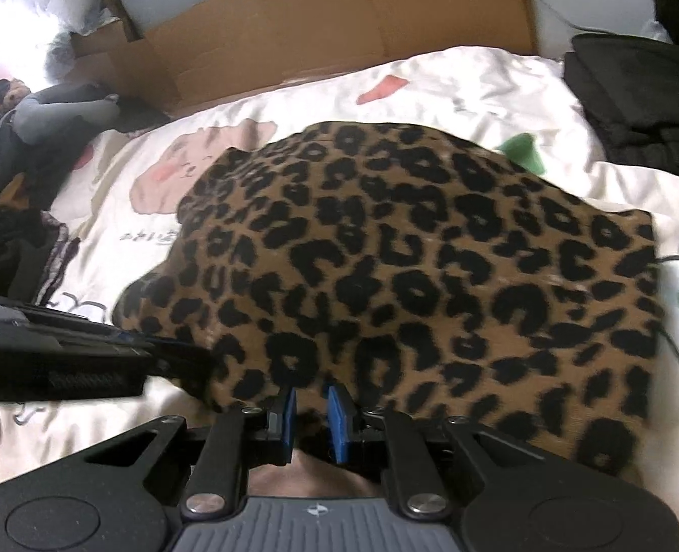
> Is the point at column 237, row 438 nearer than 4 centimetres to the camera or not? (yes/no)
No
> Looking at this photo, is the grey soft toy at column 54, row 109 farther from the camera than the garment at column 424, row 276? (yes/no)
Yes
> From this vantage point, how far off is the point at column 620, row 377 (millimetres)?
Around 112 millimetres
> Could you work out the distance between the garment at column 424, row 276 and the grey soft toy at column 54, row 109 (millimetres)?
Around 836 millimetres
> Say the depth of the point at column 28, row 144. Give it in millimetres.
Around 580 millimetres
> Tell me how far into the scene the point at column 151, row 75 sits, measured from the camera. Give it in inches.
Around 28.3 inches
